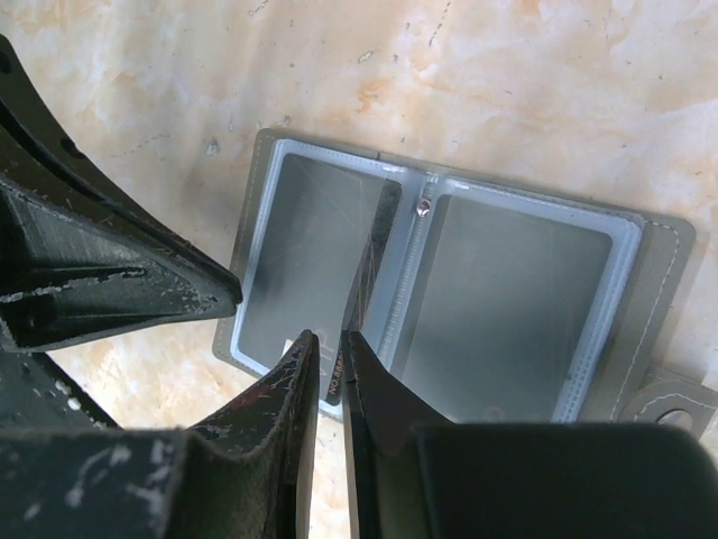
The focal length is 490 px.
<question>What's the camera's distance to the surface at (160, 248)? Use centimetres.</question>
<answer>17 centimetres</answer>
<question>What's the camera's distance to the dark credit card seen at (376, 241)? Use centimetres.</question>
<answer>17 centimetres</answer>
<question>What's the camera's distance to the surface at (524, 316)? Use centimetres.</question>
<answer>15 centimetres</answer>
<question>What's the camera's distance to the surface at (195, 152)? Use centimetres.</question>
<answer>23 centimetres</answer>
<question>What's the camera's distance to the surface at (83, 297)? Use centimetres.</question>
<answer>18 centimetres</answer>
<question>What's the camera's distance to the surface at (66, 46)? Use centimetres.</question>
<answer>28 centimetres</answer>
